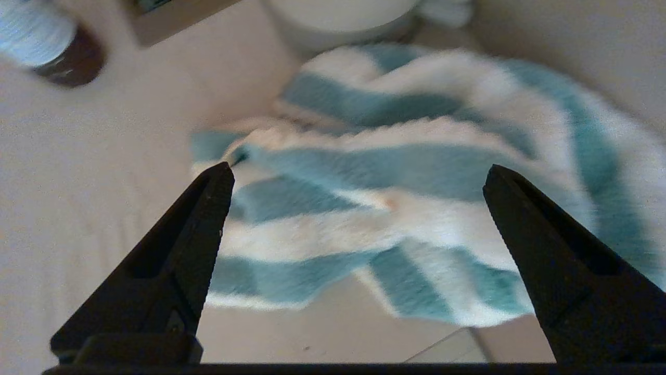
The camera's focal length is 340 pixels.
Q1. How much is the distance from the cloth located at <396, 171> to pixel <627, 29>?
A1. Roughly 144 mm

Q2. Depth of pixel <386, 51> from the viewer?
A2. Roughly 255 mm

